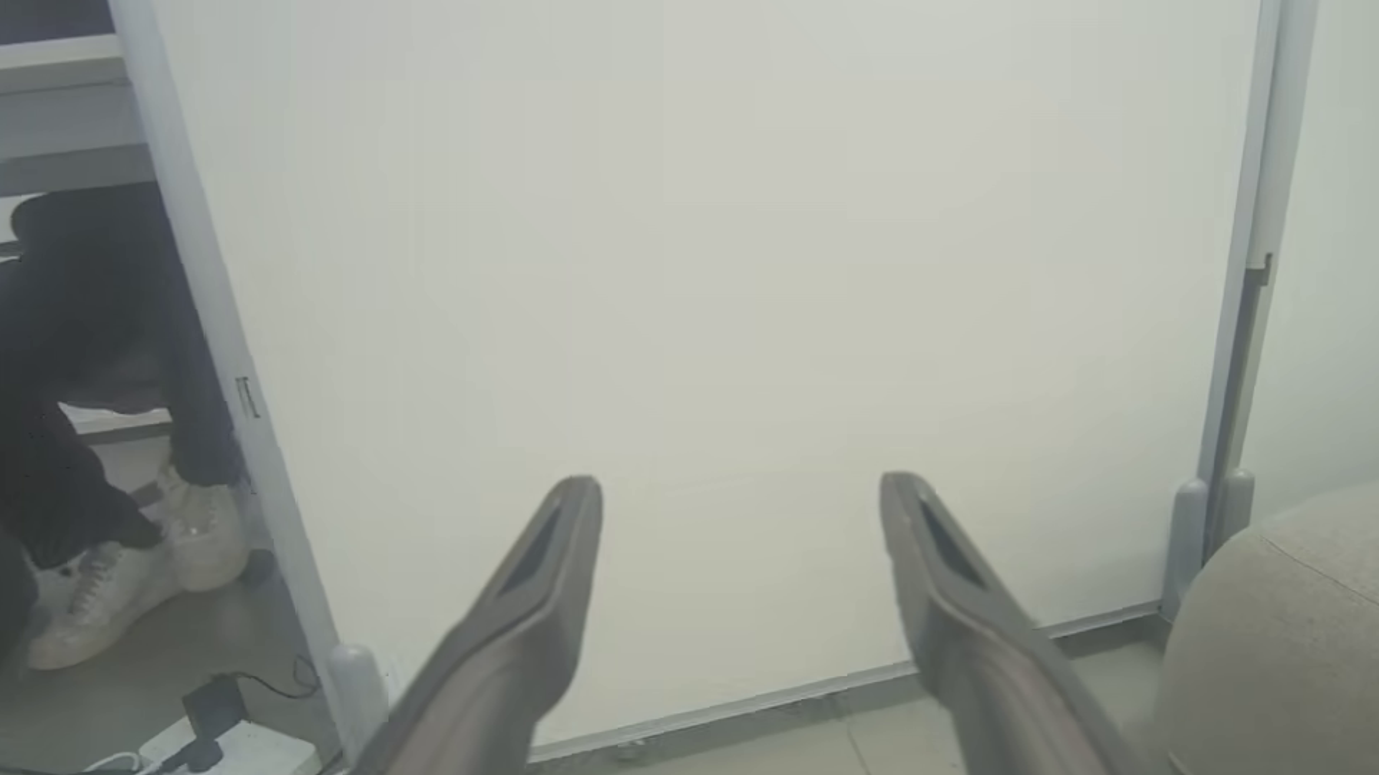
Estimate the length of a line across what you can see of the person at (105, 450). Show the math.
Physical size ≈ 59.7 cm
Opposite edges: (2, 262), (183, 591)
Size in pixels = √((183 − 2)² + (591 − 262)²) = 376 px
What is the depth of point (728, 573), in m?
0.725
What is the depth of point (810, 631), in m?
0.777
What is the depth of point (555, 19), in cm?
52.3
